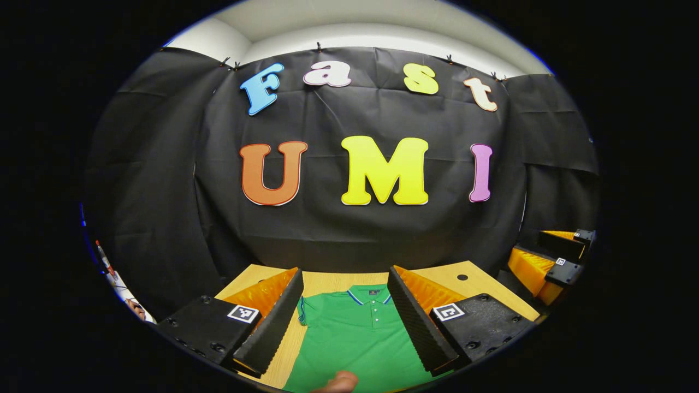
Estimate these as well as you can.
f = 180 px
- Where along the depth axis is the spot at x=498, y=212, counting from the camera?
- 55.3 cm.
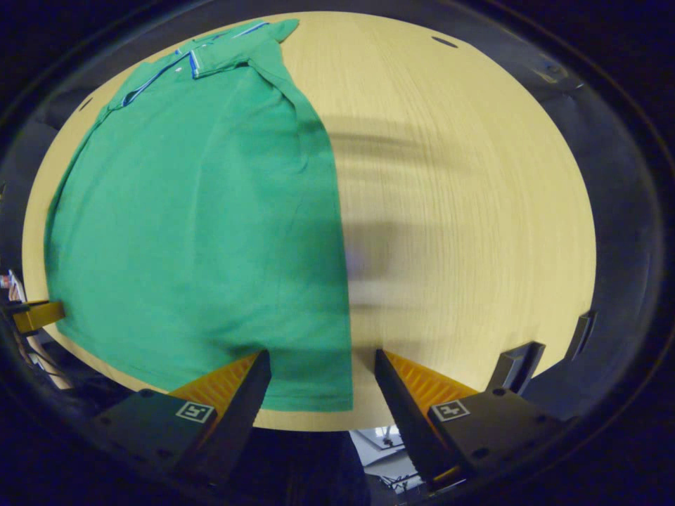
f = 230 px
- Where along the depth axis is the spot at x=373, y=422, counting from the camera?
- 12.5 cm.
